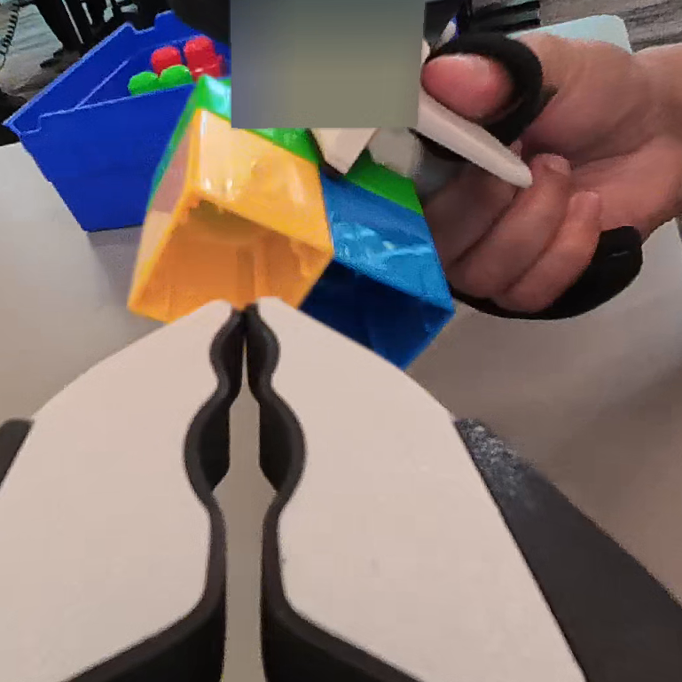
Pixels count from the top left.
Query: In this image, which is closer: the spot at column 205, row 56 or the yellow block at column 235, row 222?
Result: The yellow block at column 235, row 222
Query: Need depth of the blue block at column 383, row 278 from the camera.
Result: 15 cm
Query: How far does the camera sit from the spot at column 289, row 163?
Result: 16 cm
